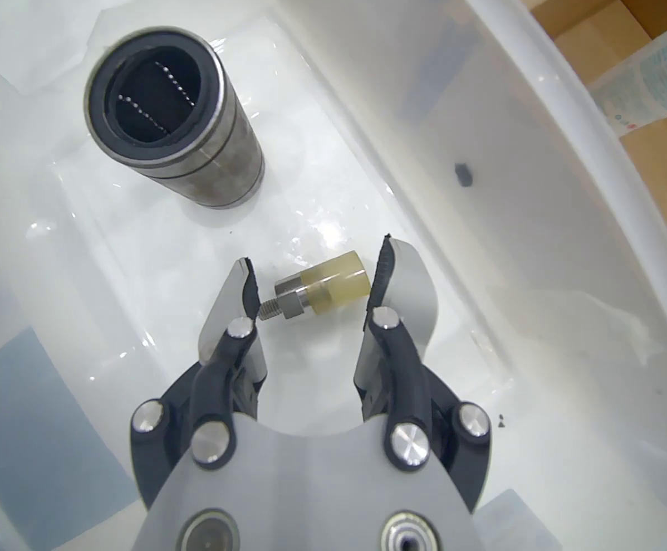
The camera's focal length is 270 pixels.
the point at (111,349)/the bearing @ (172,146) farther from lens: the point at (111,349)
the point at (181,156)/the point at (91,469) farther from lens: the point at (91,469)
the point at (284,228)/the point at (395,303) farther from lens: the point at (284,228)
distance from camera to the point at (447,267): 0.157 m
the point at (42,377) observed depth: 0.150 m
